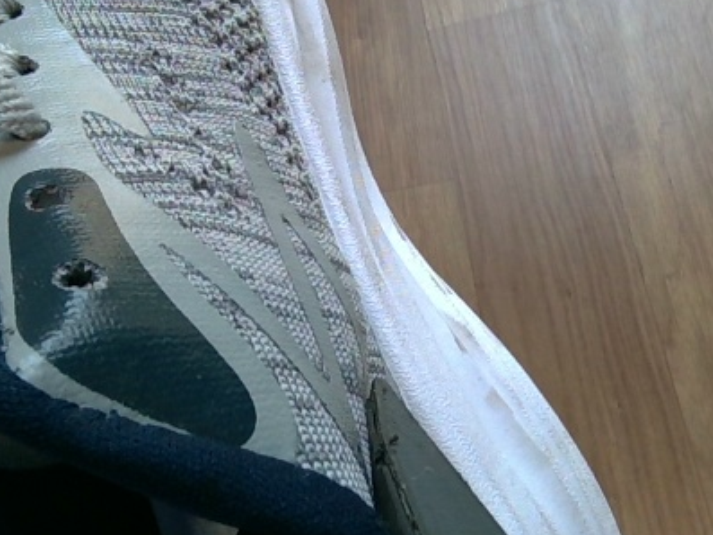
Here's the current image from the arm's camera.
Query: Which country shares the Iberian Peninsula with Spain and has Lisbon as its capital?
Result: Portugal
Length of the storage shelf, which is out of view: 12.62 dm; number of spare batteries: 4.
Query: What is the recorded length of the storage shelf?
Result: 12.62 dm
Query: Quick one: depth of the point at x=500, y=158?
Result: Around 55.9cm
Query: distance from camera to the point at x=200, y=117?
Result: Around 9.5cm
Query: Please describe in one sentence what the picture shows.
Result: The picture shows a close-up of a grey knit sneaker with dark panels and a white sole, with a wood-look surface beside it.
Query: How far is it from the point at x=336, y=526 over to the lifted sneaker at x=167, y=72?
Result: Around 6.5cm
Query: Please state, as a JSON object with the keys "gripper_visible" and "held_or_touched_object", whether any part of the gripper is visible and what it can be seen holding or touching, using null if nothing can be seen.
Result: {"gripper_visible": false, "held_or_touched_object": null}
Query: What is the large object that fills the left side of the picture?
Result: A grey sneaker
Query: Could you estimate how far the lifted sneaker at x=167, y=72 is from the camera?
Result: Around 9.8cm
